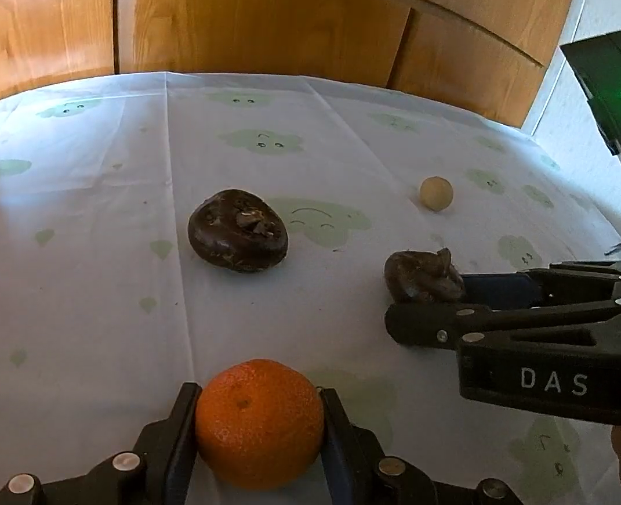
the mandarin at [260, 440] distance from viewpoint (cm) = 8
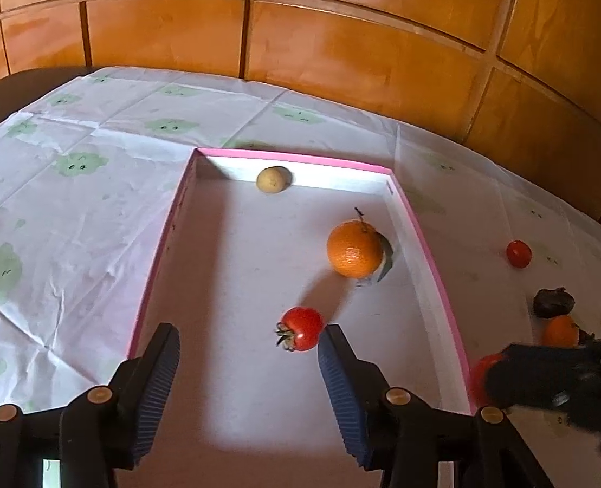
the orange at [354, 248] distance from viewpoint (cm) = 22
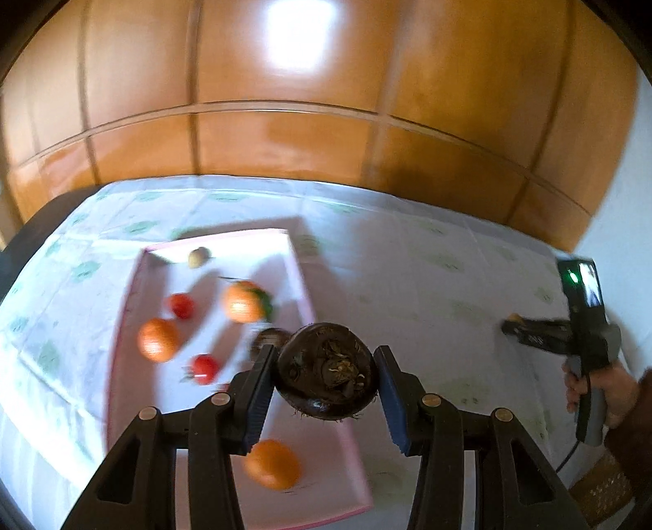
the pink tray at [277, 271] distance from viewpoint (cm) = 29
